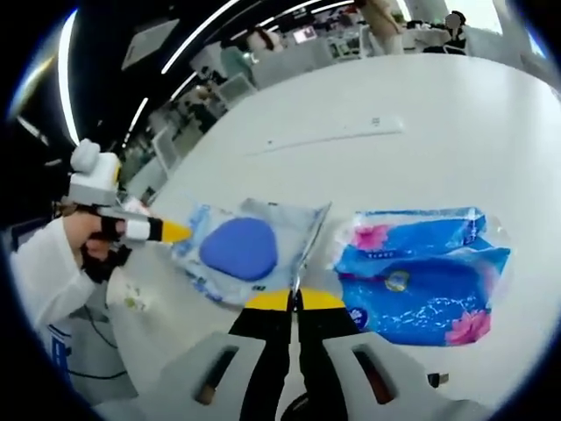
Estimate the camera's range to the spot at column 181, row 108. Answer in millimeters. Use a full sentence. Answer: The spot at column 181, row 108 lies at roughly 3386 millimeters from the camera.
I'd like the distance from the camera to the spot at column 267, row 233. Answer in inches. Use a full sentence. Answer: The depth of the spot at column 267, row 233 is 7.6 inches.
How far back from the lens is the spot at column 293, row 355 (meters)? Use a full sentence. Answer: Relative to the camera, the spot at column 293, row 355 sits at a depth of 0.112 meters.
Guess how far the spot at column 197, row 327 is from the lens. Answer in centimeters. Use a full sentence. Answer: The spot at column 197, row 327 has a depth from the camera of 16.3 centimeters.
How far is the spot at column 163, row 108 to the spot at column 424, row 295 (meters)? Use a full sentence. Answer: Measured in 3D, the distance from the spot at column 163, row 108 to the spot at column 424, row 295 is 5.166 meters.
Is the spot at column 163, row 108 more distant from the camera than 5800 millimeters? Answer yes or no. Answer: no
